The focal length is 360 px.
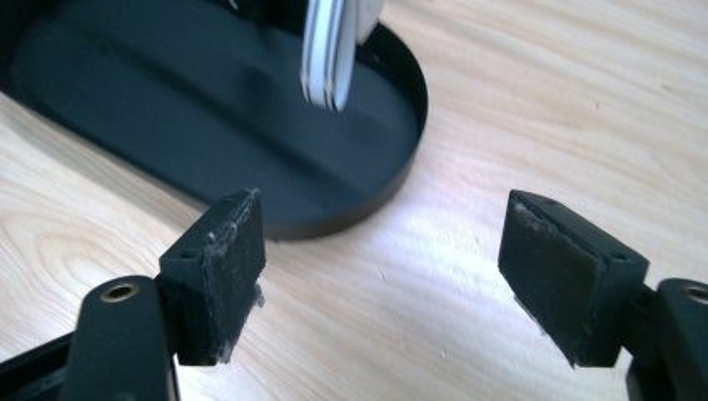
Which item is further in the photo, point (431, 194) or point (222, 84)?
point (222, 84)

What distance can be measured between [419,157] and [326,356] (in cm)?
12.4

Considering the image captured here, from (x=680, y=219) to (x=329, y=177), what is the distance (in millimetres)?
203

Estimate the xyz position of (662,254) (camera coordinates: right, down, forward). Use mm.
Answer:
(169, 30, 198)

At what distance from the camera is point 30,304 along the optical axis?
0.18 meters

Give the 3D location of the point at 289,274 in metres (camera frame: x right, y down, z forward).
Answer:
(-0.033, 0.039, 0.190)

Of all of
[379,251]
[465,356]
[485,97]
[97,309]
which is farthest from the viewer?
[485,97]

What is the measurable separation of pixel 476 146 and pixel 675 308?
17.4 centimetres

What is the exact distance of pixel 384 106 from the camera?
0.767 ft

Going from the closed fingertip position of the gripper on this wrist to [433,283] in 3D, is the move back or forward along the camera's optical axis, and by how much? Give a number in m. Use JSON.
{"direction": "forward", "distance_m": 0.077}

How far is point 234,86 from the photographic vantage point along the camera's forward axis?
240 millimetres

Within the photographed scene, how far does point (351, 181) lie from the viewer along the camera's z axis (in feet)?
0.69

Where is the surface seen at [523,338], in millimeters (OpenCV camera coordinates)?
(84, 68, 178)

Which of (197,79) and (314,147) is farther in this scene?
(197,79)

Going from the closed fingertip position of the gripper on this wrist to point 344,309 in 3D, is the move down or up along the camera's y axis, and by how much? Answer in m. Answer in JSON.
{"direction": "down", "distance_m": 0.049}

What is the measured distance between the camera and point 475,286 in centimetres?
18.9

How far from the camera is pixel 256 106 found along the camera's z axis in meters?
0.23

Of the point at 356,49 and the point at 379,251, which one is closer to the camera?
the point at 379,251

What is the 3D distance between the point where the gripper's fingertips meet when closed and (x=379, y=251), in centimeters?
8.6

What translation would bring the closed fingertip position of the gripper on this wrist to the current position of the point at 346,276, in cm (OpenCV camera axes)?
(-1.2, 3.3, 7.8)

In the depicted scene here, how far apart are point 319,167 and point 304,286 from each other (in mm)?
69

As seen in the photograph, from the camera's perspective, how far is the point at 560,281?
0.08m

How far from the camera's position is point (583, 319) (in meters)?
0.07

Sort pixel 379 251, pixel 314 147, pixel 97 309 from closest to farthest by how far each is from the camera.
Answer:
pixel 97 309 < pixel 379 251 < pixel 314 147

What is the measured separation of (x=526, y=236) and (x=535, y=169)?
0.480 ft

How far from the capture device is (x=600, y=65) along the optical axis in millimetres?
256

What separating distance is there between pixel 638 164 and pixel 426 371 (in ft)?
0.60
